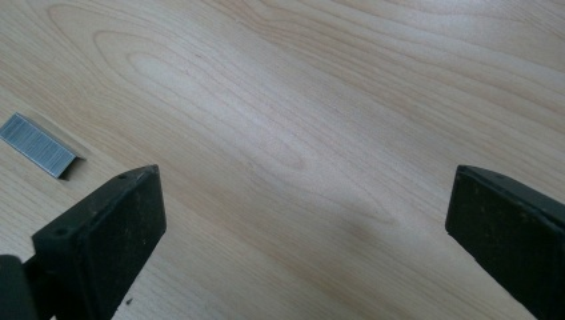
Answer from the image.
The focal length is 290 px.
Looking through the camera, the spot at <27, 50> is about fourteen centimetres away.
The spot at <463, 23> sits sixteen centimetres from the camera.
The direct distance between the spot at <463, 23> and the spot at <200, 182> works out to sixteen centimetres.
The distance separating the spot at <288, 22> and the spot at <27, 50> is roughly thirteen centimetres.
